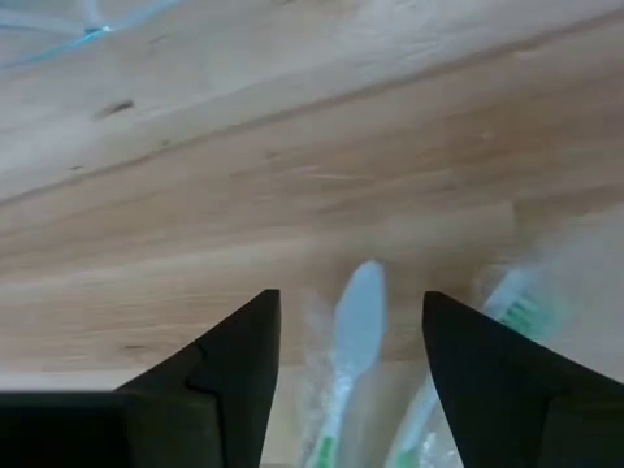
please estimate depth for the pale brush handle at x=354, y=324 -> 5.0 inches
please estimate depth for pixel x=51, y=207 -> 6.0 inches
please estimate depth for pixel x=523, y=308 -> 4.2 inches
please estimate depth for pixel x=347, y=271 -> 4.8 inches
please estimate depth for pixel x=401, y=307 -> 4.7 inches
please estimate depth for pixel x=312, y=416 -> 5.7 inches
